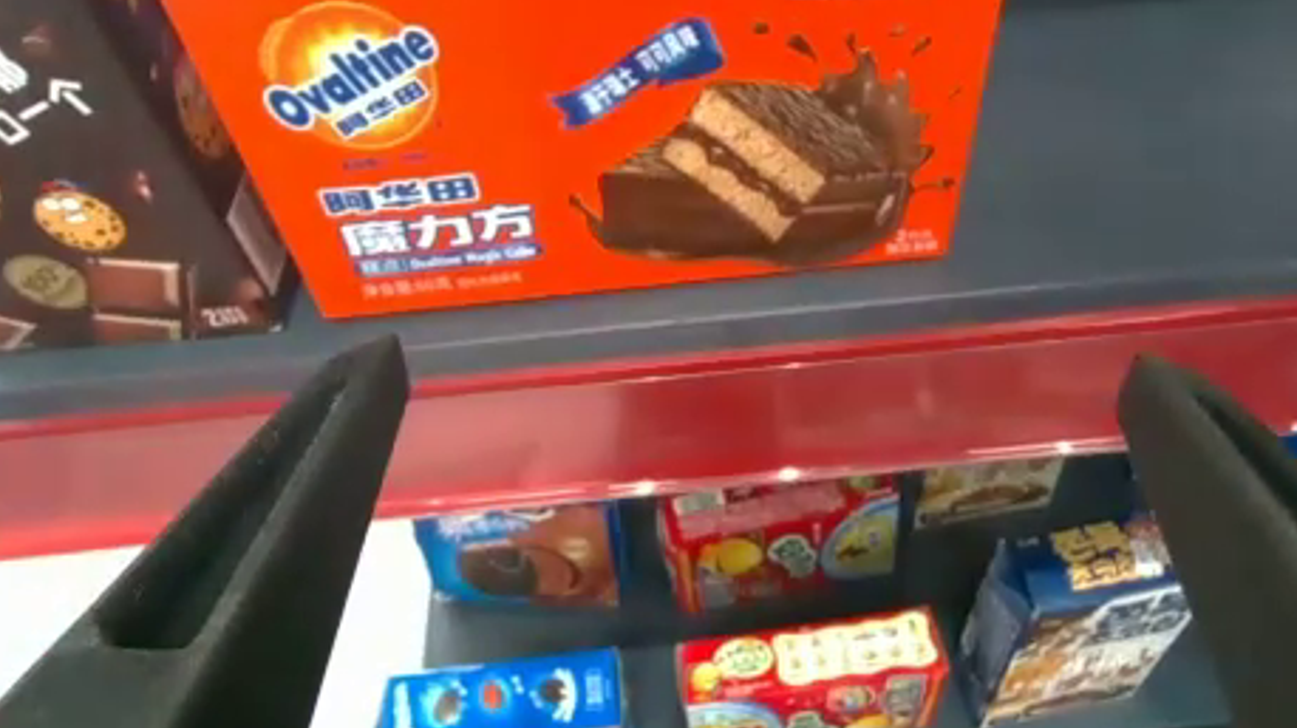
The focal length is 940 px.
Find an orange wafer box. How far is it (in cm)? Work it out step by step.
Pixel: (590, 94)
Opposite edges: (222, 113), (975, 113)
Size in pixels = 975 - 222 = 753 px
True size: about 16.5 cm
Depth = focal length * true size / size in pixels = 940 * 16.5 / 753 = 20.6 cm
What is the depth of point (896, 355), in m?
0.240
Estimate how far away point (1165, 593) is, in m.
0.467
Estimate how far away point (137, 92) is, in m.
0.193
